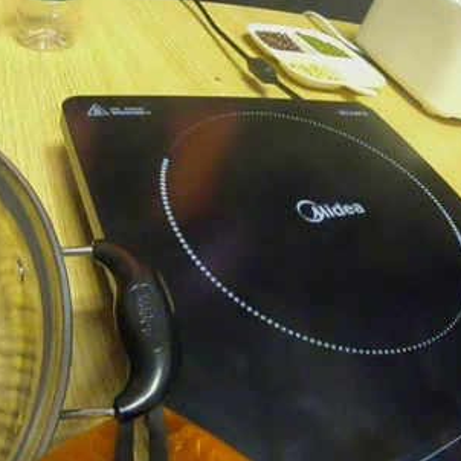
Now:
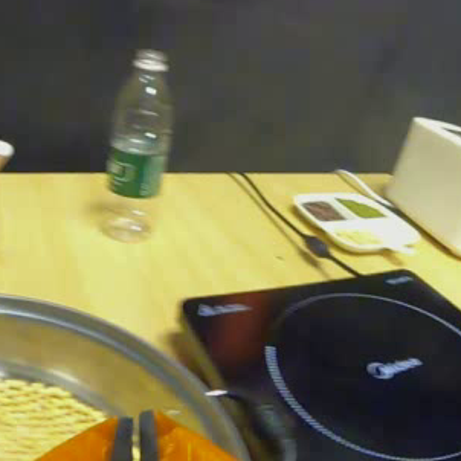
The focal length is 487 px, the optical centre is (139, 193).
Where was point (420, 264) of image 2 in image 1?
[384, 111]
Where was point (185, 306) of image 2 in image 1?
[70, 104]
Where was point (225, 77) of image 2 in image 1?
out of view
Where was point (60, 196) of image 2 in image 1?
out of view
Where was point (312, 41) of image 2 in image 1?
out of view
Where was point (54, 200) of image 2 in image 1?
out of view
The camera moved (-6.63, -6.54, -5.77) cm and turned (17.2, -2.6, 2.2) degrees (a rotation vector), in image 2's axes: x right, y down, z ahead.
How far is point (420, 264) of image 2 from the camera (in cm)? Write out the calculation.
Match in image 1: (384, 111)
Lens distortion: too large to triangulate
Depth: about 56.5 cm
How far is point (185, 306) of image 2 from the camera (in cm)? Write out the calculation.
Match in image 1: (70, 104)
Lens distortion: too large to triangulate
Depth: about 35.9 cm
